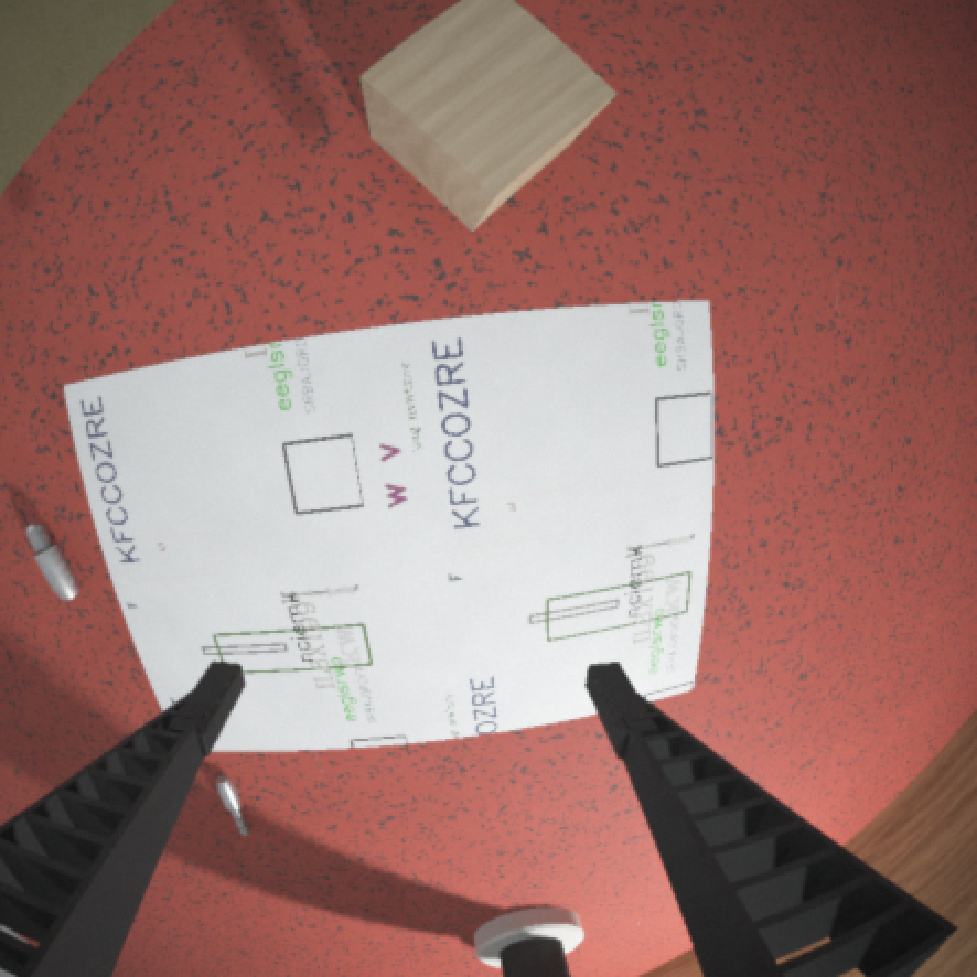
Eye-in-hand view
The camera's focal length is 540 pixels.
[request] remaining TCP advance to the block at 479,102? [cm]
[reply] For the fingertips to be even with the block at 479,102, the arm must advance 2.5 cm.
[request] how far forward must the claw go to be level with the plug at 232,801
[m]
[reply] Only counting the approach direction, the plug at 232,801 is forward of the fingertip plane by 0.083 m.
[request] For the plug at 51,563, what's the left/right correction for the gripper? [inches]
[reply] The side offset from the fingertips to the plug at 51,563 works out to 7.1 in to the left.
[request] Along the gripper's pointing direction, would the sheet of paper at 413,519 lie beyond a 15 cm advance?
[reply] No
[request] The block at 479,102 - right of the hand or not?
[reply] Yes
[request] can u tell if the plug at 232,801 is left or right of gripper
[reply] Compared with the jaws, the plug at 232,801 is off to the left.
